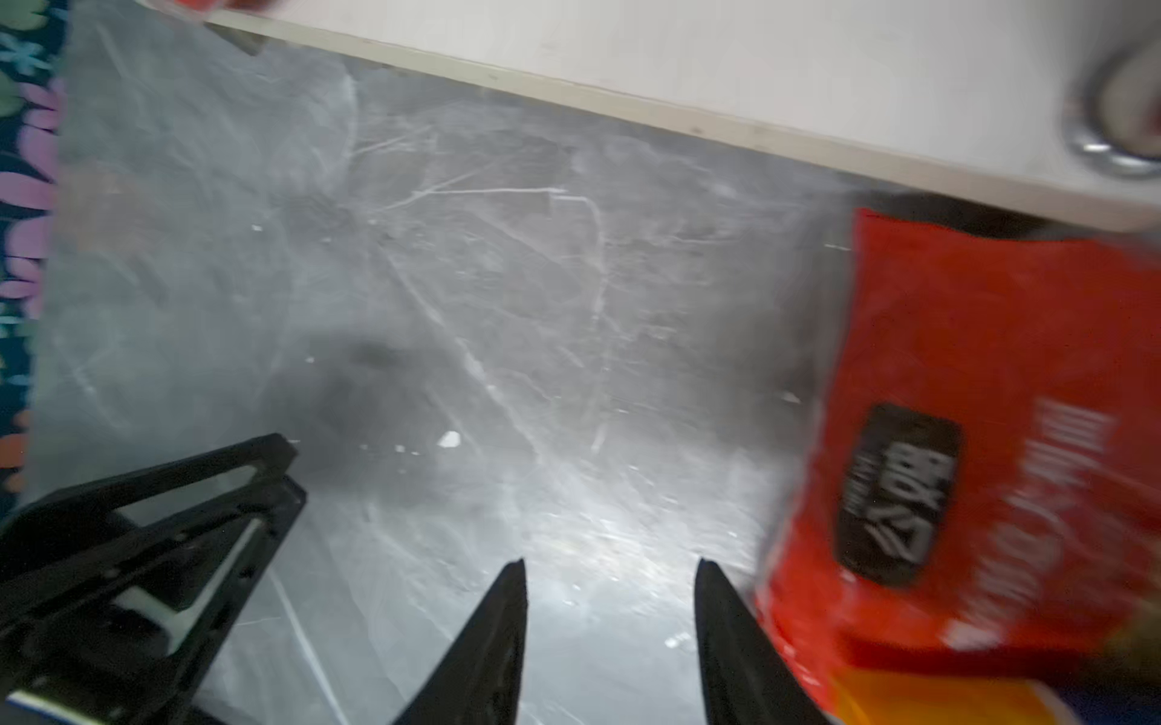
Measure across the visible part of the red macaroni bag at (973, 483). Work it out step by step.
Real size ≈ 12.0 cm
Edges: (948, 673), (1006, 240)
Size in pixels = √((1006 − 948)² + (673 − 240)²) = 437 px
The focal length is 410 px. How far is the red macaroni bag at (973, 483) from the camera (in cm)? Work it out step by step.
Depth = focal length × real size / size in pixels = 410 × 12.0 / 437 = 11.3 cm
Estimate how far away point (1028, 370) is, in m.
0.11
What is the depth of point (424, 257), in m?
0.24
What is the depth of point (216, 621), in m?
0.14
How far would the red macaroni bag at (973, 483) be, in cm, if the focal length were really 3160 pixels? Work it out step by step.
Depth = focal length × real size / size in pixels = 3160 × 12.0 / 437 = 86.8 cm
